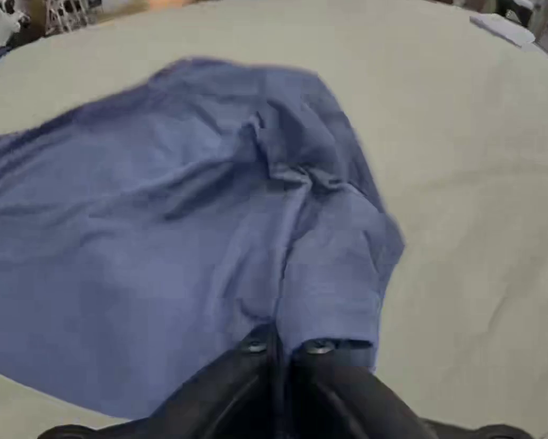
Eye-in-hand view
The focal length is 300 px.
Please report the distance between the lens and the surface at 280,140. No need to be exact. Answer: ~0.21 m.
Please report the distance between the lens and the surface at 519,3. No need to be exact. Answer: ~2.14 m.
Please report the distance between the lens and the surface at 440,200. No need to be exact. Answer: ~0.23 m.
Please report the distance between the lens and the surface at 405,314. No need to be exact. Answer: ~0.18 m.
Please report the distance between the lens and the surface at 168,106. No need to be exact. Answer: ~0.28 m.
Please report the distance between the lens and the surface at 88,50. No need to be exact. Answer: ~0.52 m.
